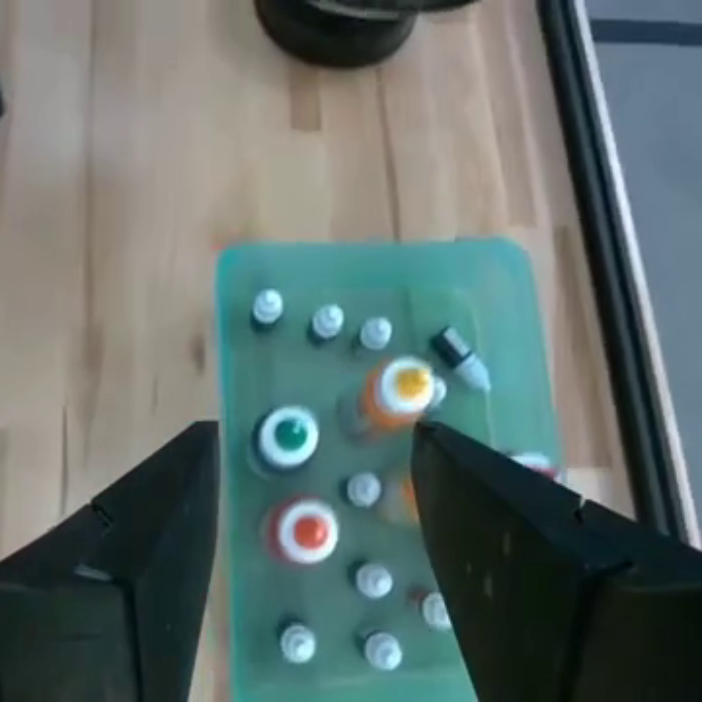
Which way to the translucent green tray at (498, 293) from the tool tip, left or right?
right
If the end effector travels 0.71 m straight along where it's pointed, does it stop short of the translucent green tray at (498, 293)? (yes/no)
no
